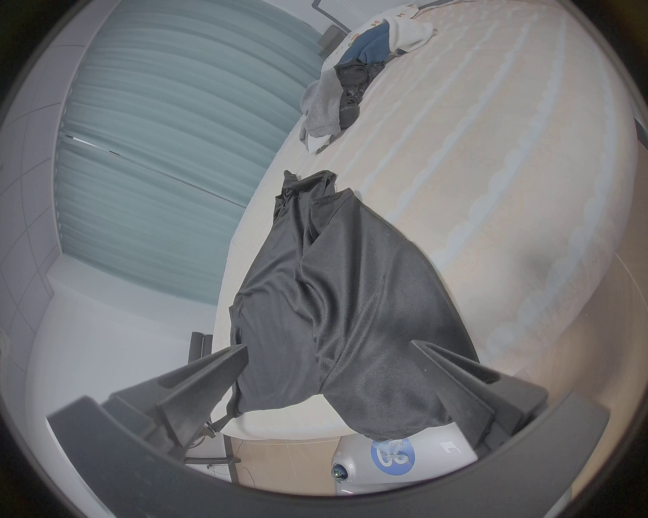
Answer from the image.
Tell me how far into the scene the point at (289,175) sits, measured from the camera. 447 mm.
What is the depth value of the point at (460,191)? 123 mm.
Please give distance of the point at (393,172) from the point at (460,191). 94 mm.
